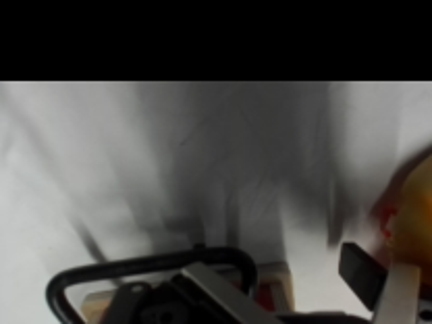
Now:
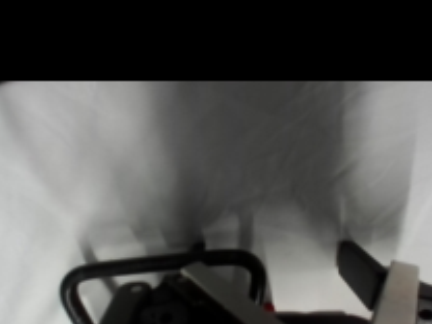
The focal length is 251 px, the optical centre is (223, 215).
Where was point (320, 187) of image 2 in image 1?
out of view
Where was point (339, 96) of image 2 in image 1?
out of view
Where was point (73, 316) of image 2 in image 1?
moved
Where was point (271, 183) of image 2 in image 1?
out of view
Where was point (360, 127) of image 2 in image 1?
out of view
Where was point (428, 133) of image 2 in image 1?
out of view
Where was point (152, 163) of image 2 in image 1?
out of view
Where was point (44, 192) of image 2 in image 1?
out of view
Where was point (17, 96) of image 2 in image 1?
out of view
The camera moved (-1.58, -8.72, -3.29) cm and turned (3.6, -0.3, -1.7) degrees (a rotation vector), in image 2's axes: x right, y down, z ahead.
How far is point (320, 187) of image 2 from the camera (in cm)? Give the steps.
In image 1: out of view, so can't triangulate
Estimated depth ≈ 13.8 cm
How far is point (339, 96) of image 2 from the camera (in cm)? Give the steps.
In image 1: out of view, so can't triangulate
Estimated depth ≈ 11.9 cm
